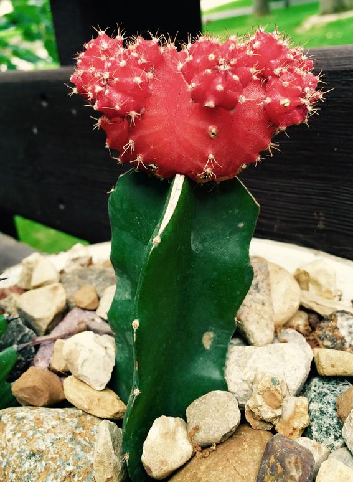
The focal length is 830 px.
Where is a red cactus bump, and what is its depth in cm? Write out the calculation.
Pixel: (196, 100)
Endpoints: (73, 91), (321, 96)
Size in pixels = sqrt((321 - 73)^2 + (96 - 91)^2) = 248 px
Physical size ≈ 5.1 cm
Depth = focal length * physical size / size in pixels = 830 * 5.1 / 248 = 17.1 cm
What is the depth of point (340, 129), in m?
0.237
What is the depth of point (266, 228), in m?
0.279
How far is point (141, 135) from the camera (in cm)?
17.3
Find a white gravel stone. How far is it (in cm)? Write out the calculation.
Pixel: (258, 307)
Endpoints: (256, 345), (259, 256)
Size in pixels = sqrt((259 - 256)^2 + (345 - 256)^2) = 89 px
Physical size ≈ 2.2 cm
Depth = focal length * physical size / size in pixels = 830 * 2.2 / 89 = 20.5 cm
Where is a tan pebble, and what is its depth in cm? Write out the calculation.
Pixel: (93, 399)
Endpoints: (63, 385), (124, 413)
Size in pixels = sqrt((124 - 63)^2 + (413 - 385)^2) = 67 px
Physical size ≈ 1.6 cm
Depth = focal length * physical size / size in pixels = 830 * 1.6 / 67 = 19.8 cm
